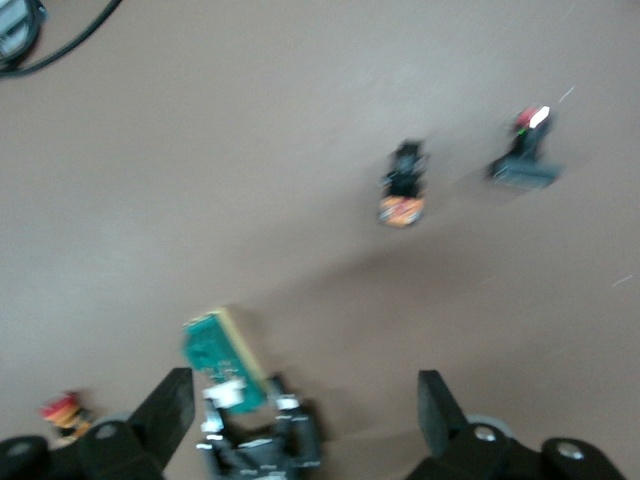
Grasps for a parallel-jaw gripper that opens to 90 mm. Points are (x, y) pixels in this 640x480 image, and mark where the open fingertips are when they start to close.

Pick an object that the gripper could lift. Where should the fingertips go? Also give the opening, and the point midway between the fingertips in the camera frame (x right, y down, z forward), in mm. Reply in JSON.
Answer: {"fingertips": [[205, 380], [254, 348]], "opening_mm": 79, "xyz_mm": [-107, 142, 443]}

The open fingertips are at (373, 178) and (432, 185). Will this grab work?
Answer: Yes

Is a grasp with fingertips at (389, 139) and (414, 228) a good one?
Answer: Yes

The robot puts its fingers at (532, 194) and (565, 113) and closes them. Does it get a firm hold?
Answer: Yes

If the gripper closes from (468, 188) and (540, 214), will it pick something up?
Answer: No

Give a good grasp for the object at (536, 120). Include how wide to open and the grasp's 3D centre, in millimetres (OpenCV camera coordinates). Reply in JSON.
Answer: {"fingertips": [[476, 151], [572, 171]], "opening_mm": 86, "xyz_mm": [183, -73, 350]}

